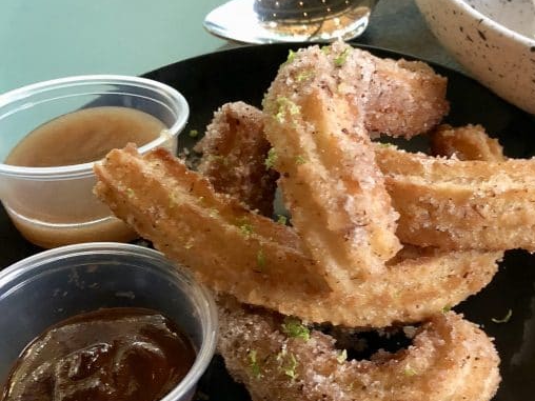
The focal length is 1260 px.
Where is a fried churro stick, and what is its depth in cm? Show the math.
Position in the image: (273, 251)
Endpoints: (98, 192), (463, 299)
Apparent size = √((463 − 98)² + (299 − 192)²) = 380 px
Actual size ≈ 10.6 cm
Distance = focal length × actual size / apparent size = 1260 × 10.6 / 380 = 35.1 cm
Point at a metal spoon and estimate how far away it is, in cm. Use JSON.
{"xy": [300, 14], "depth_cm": 47.3}
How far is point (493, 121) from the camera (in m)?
0.41
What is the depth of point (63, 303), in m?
0.36
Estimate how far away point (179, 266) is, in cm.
35.9
